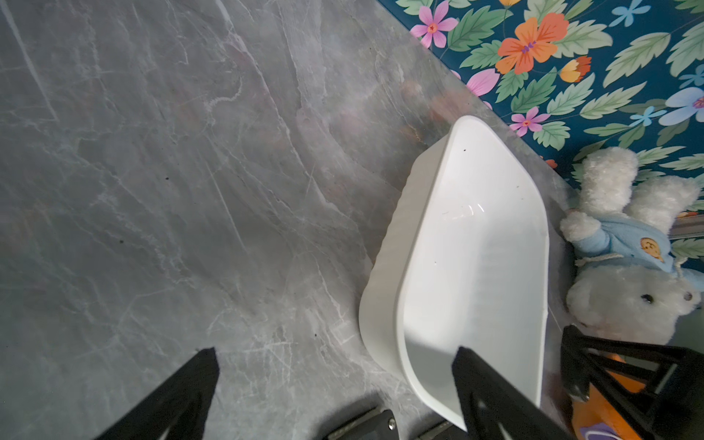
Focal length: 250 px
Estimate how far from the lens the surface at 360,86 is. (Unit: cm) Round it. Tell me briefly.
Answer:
About 27 centimeters.
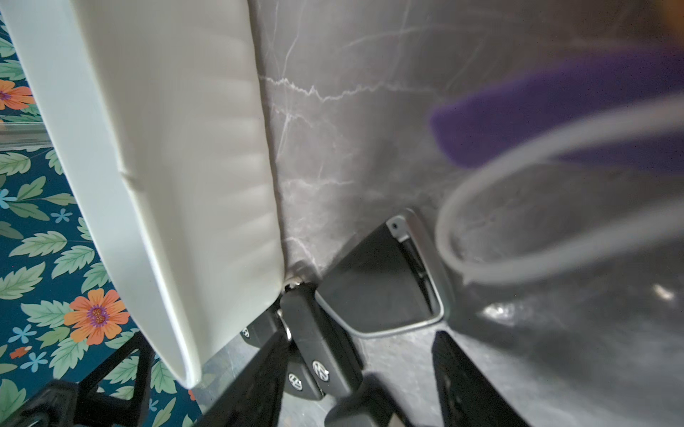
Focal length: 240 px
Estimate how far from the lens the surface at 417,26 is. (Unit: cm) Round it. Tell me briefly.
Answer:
About 8 centimeters.
